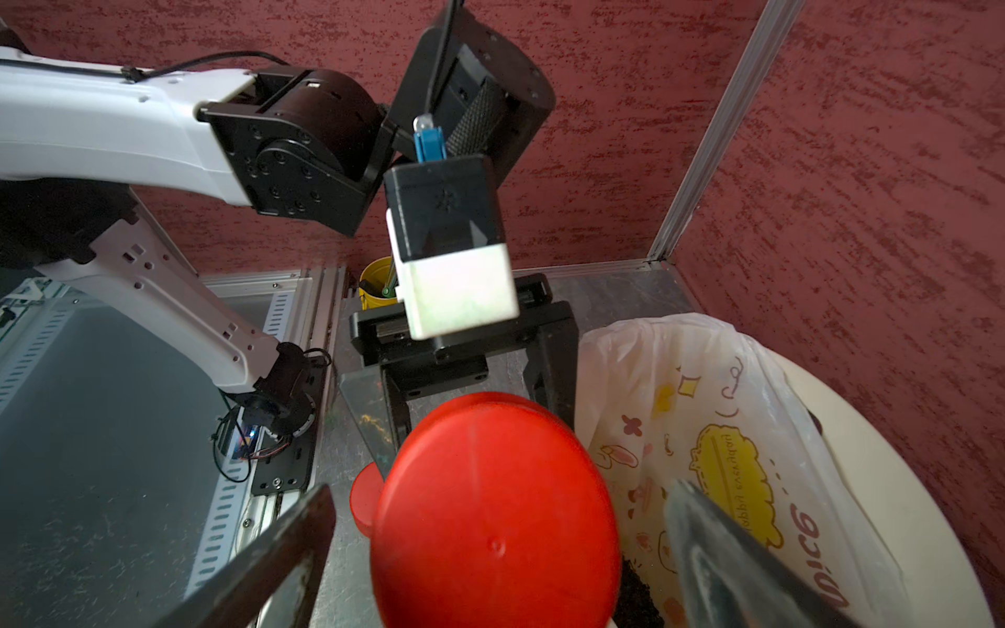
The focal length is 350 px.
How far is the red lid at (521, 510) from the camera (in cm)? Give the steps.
Actual size: about 5.8 cm
Opposite edges: (377, 510), (612, 510)
Size in pixels = 612 - 377 = 235 px
Distance from the camera = focal length * actual size / size in pixels = 350 * 5.8 / 235 = 8.6 cm
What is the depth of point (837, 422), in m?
0.274
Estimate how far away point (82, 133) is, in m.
0.199
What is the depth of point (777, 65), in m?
0.546
